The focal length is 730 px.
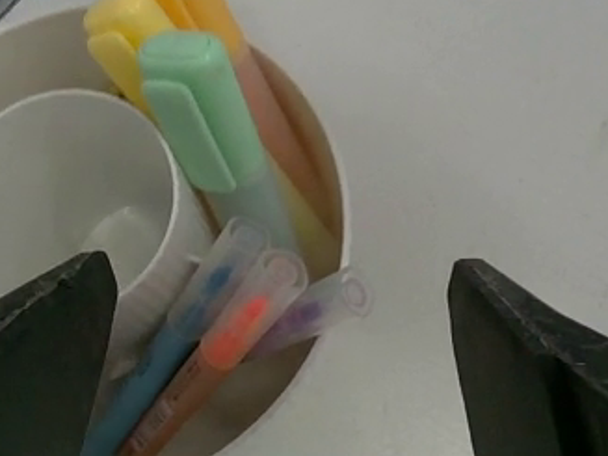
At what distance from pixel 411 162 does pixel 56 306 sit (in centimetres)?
21.1

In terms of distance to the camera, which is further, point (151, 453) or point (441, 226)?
point (441, 226)

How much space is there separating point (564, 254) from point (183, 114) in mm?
184

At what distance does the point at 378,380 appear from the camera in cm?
28.6

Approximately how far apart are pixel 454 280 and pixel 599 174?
18.3 cm

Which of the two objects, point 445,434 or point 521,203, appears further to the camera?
point 521,203

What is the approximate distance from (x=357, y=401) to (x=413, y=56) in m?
0.151

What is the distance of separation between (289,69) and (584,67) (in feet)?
0.430

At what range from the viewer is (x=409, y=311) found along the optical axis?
0.961 ft

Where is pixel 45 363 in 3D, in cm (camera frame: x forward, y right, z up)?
(11.6, -4.1, -2.1)

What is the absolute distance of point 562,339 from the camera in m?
0.099

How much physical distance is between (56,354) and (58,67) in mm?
139

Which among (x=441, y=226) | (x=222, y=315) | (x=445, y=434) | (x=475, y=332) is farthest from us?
(x=441, y=226)

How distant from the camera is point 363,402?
0.284 metres

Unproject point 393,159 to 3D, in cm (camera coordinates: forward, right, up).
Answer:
(31.1, 3.8, 3.0)

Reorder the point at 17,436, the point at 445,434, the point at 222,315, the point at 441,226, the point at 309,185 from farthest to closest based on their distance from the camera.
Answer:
1. the point at 441,226
2. the point at 445,434
3. the point at 309,185
4. the point at 222,315
5. the point at 17,436

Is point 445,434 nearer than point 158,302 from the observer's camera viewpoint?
No

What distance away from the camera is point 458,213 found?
303 millimetres

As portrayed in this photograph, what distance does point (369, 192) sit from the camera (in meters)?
0.308

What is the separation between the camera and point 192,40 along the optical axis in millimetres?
176

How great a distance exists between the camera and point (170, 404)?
0.658ft

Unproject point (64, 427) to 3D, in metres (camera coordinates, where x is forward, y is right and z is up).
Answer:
(0.126, -0.041, -0.034)

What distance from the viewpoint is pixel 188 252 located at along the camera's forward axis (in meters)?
0.193
